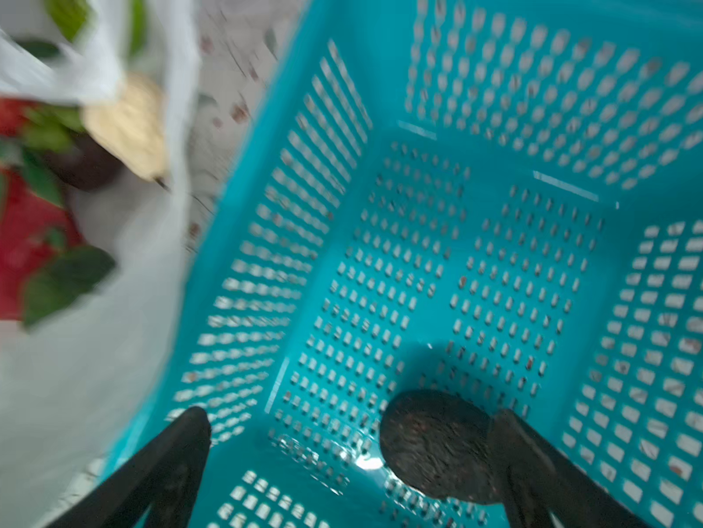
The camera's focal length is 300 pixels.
Need to know the nearer one: the basket at column 525, row 115 or the small dark fruit at column 81, row 168. Format: JSON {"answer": "basket"}
camera to the avocado at column 433, row 447 distance pls
(Unit: centimeters) Format: JSON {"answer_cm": 17.4}
The spot at column 595, row 337 nearer to the lens than the spot at column 661, row 40? Format: JSON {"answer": false}
Tell me how far into the scene the spot at column 236, row 38 sits, measured from the camera. (Unit: centimeters) Format: JSON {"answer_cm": 27.9}
Which one is farther, camera-wise: the spot at column 596, row 38 or the spot at column 350, row 202? Format: JSON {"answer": "spot at column 350, row 202"}
Checking: how far is the spot at column 356, row 312 from my camera right now? (Unit: centimeters) Format: JSON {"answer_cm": 23.5}
